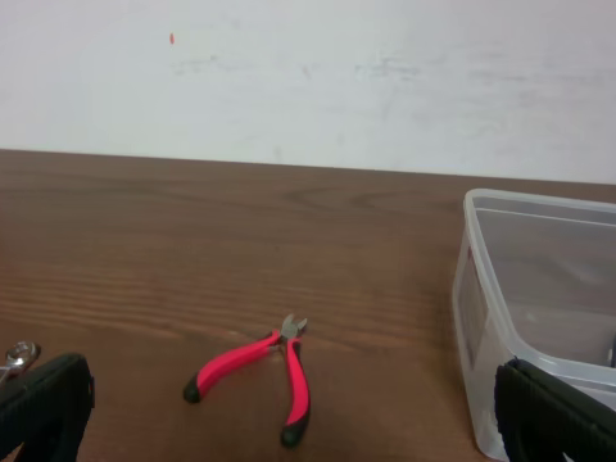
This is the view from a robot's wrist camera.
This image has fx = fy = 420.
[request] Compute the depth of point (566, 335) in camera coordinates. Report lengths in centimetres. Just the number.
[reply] 35.1
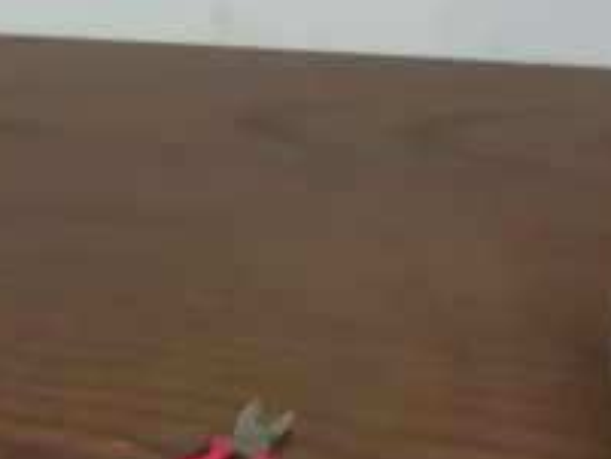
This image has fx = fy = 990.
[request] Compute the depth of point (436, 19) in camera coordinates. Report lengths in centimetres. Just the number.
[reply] 59.0
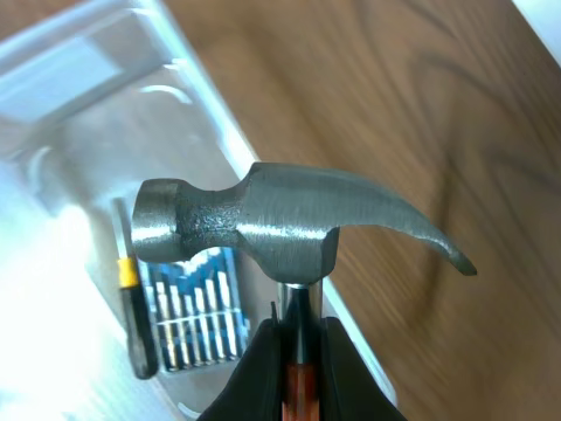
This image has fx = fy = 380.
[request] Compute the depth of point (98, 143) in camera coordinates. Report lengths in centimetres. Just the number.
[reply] 32.2
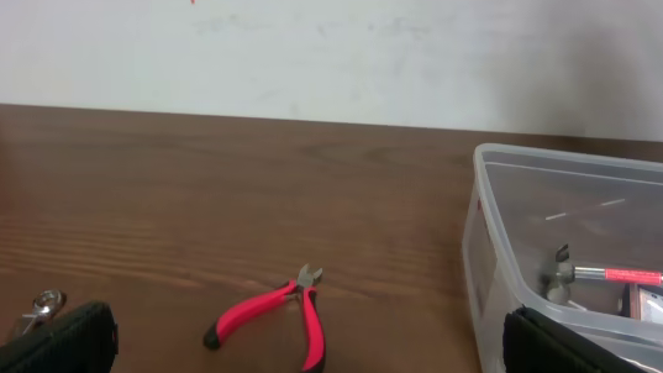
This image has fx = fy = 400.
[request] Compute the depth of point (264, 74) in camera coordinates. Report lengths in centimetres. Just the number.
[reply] 57.7
